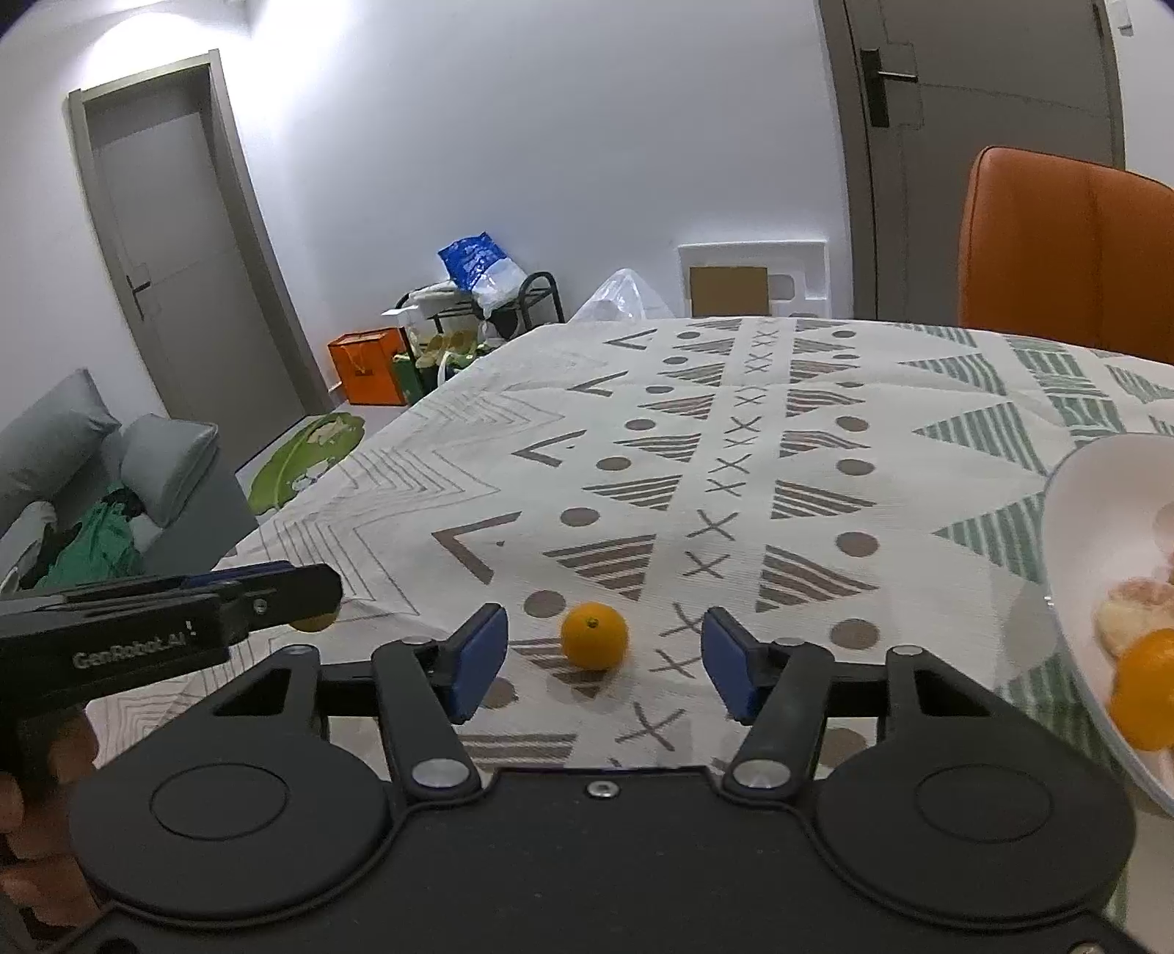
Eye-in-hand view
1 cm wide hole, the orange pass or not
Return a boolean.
false
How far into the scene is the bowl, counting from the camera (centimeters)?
approx. 15.3 cm
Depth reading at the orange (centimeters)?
approx. 18.9 cm
